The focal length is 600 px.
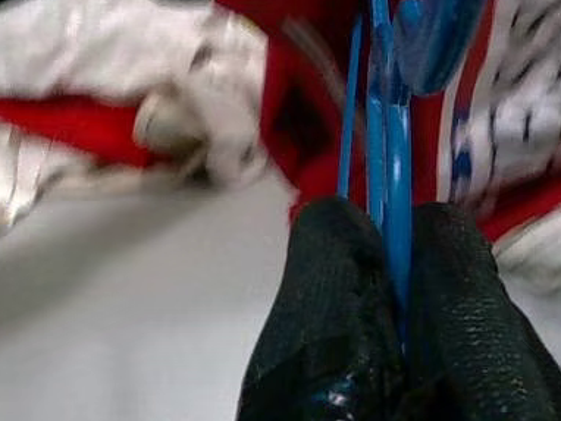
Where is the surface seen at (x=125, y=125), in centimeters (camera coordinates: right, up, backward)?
(-12.9, 7.2, -50.1)

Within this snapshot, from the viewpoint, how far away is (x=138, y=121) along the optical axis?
0.48 meters

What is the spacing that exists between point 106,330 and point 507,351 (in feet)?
0.96

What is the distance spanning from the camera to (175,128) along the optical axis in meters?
0.47

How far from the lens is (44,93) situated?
1.683ft

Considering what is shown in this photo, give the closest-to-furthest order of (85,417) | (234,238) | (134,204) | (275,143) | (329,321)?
(329,321)
(85,417)
(275,143)
(234,238)
(134,204)

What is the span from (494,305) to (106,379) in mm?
258

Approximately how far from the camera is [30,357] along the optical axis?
0.32 m

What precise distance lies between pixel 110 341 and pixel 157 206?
5.89 inches

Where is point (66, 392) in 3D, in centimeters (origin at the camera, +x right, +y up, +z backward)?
(-9.8, -8.3, -28.7)

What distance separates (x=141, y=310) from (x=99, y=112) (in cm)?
23.3

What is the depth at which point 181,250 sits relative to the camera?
15.25 inches

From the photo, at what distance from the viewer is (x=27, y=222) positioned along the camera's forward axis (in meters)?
0.46

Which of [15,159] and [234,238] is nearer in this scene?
[234,238]

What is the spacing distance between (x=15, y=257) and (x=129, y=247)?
0.257 ft

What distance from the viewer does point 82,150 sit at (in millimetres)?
507

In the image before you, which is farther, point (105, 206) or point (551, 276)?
point (105, 206)

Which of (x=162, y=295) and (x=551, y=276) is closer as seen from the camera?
(x=551, y=276)

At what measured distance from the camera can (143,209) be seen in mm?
447

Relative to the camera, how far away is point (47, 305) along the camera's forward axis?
355 millimetres

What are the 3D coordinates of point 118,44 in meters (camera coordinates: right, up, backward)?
(-0.139, 0.143, -0.511)

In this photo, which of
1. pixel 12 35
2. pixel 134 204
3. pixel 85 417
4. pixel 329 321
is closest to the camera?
pixel 329 321

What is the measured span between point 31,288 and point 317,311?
1.139 ft
